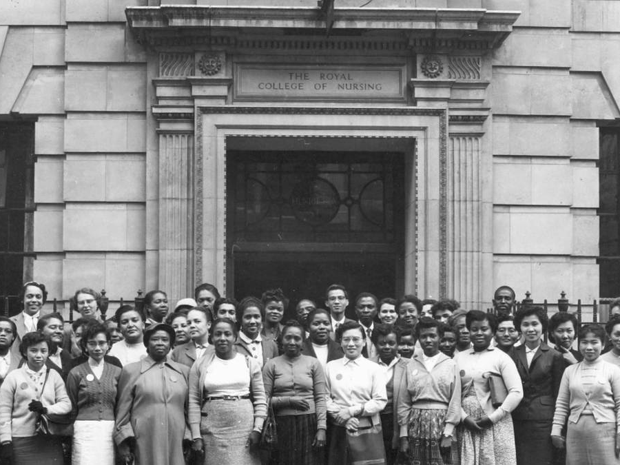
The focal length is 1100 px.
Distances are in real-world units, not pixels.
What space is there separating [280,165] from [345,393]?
6.57 meters

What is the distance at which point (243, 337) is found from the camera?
443 inches

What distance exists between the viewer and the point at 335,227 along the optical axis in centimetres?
1666

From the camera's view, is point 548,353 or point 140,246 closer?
point 548,353

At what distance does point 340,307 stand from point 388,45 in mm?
4851

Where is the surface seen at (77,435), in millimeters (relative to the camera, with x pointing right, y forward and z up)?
(-2165, 10259, -1893)

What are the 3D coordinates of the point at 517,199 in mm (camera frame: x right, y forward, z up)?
(2942, 15747, 470)

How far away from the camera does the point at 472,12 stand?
15237mm

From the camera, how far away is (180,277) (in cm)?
1522

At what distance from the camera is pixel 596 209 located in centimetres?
1647

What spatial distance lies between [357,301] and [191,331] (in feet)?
6.91

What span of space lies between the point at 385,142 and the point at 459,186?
1269mm

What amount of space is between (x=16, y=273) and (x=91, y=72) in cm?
322

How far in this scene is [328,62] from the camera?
15.6 m

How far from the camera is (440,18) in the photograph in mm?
15293

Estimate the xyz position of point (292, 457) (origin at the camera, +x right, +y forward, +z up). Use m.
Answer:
(-0.17, 10.50, -2.14)

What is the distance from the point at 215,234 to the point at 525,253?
173 inches

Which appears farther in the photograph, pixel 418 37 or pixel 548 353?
pixel 418 37

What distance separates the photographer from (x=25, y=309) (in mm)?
12572

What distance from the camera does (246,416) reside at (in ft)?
34.2
